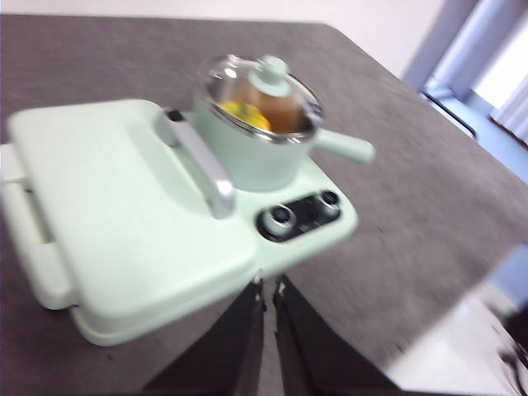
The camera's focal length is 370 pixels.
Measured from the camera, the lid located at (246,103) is 49.1 centimetres away.
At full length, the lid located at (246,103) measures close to 15.2 centimetres.
